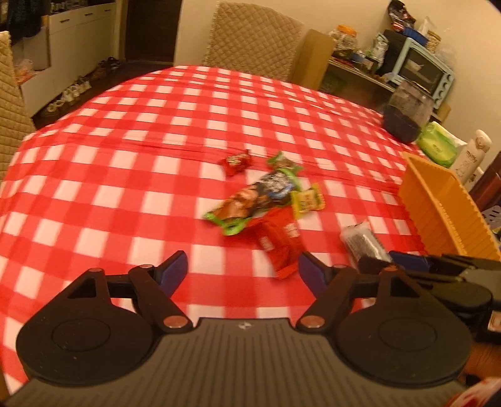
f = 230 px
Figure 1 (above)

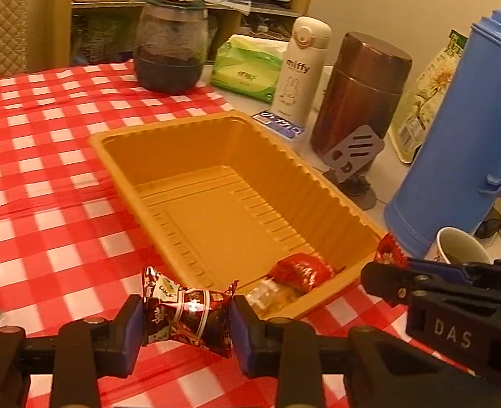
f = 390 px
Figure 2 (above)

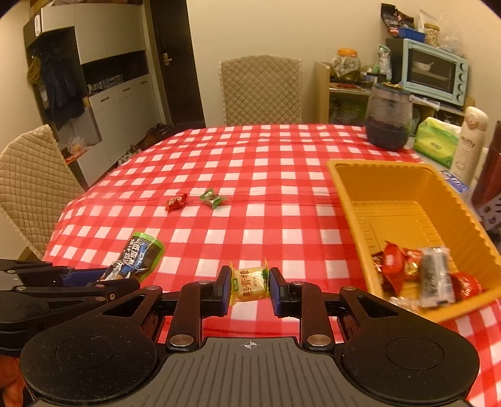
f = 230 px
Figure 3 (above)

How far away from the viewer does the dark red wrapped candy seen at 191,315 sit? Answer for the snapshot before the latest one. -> Around 14 cm.
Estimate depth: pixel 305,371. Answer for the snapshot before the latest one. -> I'd say 8 cm.
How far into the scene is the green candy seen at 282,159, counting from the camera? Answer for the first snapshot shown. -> It's 29 cm away.
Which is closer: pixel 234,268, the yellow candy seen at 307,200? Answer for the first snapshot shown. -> Pixel 234,268 sits closer.
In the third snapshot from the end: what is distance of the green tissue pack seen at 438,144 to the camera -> The depth is 50 cm.
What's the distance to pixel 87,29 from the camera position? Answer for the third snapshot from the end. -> I'd say 146 cm.
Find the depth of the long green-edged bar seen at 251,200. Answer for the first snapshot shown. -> It's roughly 22 cm from the lens.
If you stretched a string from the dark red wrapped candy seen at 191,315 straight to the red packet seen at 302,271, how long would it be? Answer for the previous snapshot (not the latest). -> I get 22 cm.
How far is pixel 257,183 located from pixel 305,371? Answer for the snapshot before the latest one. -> Around 40 cm.
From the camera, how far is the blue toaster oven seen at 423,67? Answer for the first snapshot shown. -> Depth: 86 cm.
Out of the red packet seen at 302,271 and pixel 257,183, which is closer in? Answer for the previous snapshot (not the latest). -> The red packet seen at 302,271 is nearer.
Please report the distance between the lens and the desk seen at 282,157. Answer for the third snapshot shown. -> 49 cm from the camera.
